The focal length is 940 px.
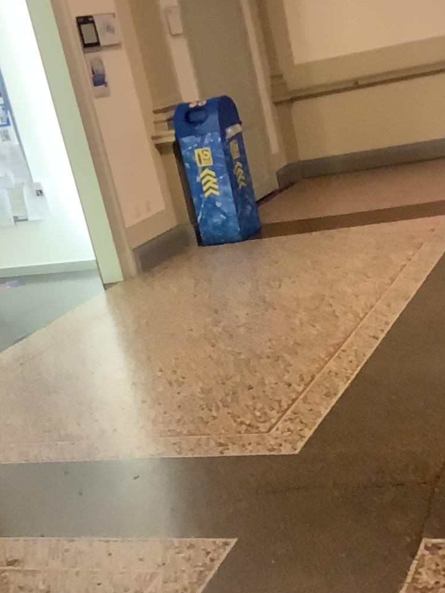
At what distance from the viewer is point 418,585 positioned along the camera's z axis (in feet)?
7.62

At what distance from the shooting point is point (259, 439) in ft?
11.4

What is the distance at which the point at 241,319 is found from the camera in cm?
496

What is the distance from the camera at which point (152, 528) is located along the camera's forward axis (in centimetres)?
301

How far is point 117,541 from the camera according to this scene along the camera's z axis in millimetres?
2974

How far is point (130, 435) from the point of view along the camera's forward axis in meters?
3.83

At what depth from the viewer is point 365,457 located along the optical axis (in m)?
3.12
